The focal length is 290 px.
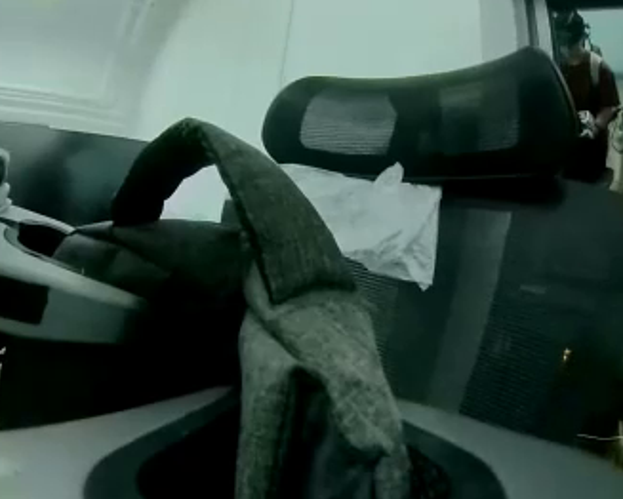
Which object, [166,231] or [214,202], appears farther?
[214,202]

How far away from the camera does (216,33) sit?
1197 millimetres

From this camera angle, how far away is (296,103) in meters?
0.368

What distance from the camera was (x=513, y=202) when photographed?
243 millimetres

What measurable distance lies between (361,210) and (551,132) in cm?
20.1

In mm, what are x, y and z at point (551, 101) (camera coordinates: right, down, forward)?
(206, -126, 191)

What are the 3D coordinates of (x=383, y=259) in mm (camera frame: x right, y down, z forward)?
(75, 11, 293)

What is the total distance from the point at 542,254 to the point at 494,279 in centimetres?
4.9

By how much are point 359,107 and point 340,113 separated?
26 mm

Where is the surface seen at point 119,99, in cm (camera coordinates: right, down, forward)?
(-221.8, -174.8, 274.3)

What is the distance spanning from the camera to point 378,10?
1.601 ft

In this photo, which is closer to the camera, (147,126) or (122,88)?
(147,126)

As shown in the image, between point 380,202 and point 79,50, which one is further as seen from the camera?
point 79,50

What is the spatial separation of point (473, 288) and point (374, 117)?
0.774 ft

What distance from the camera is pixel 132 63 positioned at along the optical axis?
2642 mm

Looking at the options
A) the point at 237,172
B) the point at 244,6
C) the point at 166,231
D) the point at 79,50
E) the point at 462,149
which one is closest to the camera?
the point at 237,172

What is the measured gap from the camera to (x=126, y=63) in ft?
8.513

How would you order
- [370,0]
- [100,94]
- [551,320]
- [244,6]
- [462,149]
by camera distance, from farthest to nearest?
[100,94]
[244,6]
[370,0]
[462,149]
[551,320]

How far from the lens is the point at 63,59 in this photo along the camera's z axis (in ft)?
6.982

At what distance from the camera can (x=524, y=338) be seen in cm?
21.6

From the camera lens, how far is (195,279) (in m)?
0.127

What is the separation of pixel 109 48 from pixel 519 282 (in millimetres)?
3902

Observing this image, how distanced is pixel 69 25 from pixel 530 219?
3957mm
